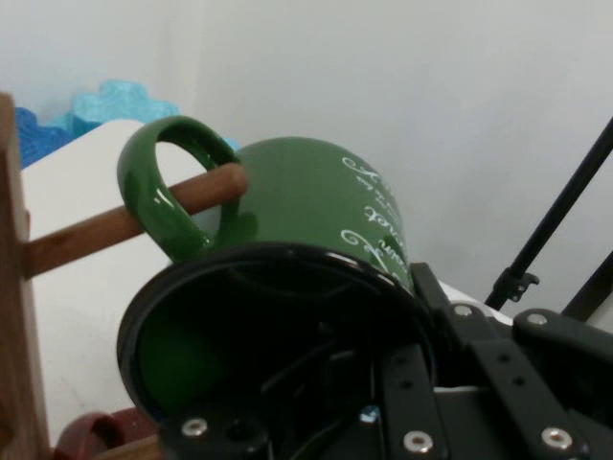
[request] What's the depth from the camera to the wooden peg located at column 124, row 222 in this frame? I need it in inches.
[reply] 6.2 in.
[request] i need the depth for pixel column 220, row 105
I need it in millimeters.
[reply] 1083 mm.
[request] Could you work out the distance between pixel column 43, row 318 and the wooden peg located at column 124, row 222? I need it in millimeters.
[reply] 325 mm.
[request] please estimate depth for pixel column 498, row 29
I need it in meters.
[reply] 0.837 m.
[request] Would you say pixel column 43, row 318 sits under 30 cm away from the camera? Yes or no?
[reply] No.
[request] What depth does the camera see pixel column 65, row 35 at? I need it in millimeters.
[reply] 724 mm.
